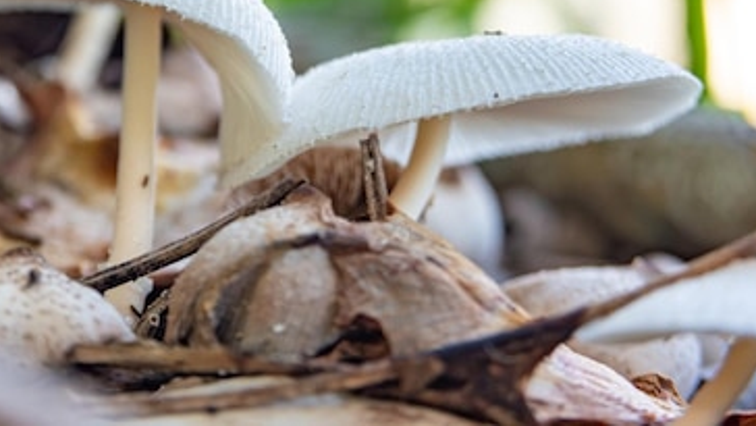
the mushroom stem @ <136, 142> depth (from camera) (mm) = 255
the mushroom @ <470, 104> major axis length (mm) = 61
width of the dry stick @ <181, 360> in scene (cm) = 0.3
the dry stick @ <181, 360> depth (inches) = 7.7
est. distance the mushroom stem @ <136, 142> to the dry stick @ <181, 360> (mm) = 62
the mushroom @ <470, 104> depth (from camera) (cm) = 21.8
